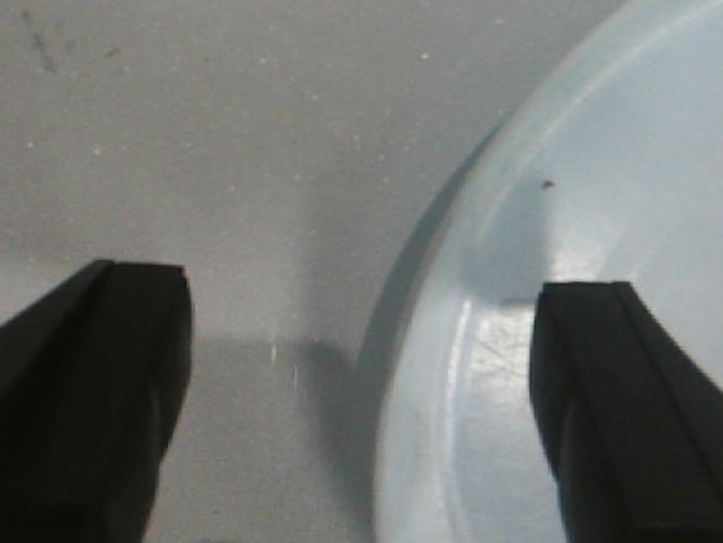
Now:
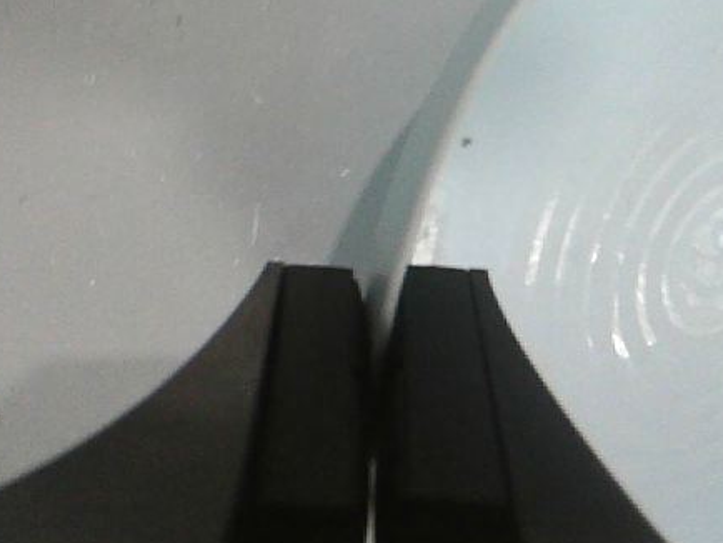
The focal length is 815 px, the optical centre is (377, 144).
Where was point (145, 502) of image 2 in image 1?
on the gripper
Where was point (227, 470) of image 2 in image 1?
on the gripper
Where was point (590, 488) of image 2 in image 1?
on the gripper
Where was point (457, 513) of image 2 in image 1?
on the gripper
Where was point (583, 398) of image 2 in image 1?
out of view
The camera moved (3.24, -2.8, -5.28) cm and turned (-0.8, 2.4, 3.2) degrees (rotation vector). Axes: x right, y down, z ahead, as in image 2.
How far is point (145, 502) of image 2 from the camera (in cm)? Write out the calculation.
Same point in image 1: it moves with the camera, so can't triangulate
Depth: about 6.7 cm
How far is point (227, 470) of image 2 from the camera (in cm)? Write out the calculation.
Same point in image 1: it moves with the camera, so can't triangulate
Depth: about 7.1 cm
